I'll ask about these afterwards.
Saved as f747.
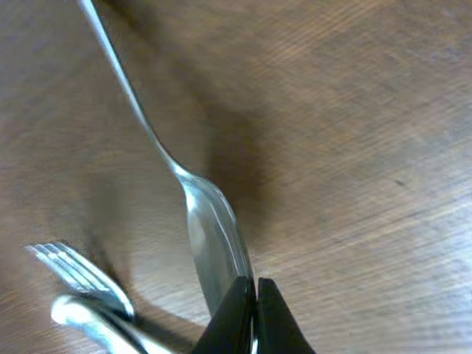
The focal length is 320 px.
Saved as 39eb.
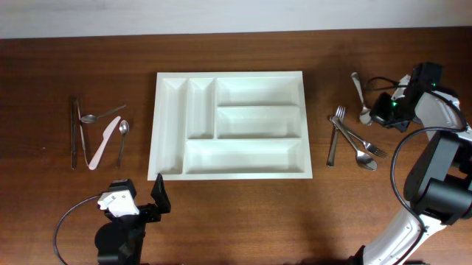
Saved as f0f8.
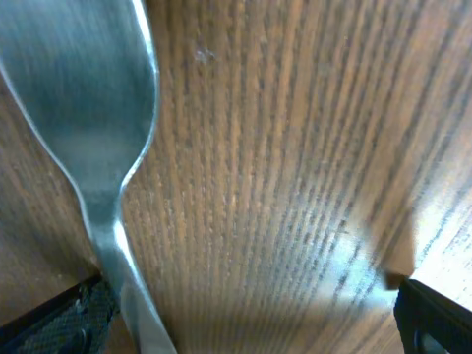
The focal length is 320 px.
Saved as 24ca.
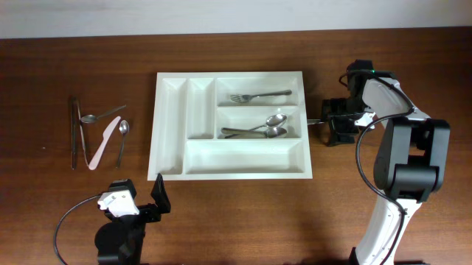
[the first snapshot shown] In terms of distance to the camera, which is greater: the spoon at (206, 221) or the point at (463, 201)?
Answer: the spoon at (206, 221)
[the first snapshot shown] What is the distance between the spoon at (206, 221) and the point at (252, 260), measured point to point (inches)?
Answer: 0.9 in
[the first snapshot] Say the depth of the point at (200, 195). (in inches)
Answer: 5.1 in
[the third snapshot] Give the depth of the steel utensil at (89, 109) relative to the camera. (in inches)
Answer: 2.4 in
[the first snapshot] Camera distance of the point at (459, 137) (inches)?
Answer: 3.8 in
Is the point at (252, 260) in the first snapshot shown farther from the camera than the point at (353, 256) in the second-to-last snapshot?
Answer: yes
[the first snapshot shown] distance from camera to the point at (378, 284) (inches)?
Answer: 4.5 in
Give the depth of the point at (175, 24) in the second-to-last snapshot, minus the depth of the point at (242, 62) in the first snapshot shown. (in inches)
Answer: -2.4 in
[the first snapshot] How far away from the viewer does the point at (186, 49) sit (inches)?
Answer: 4.6 in
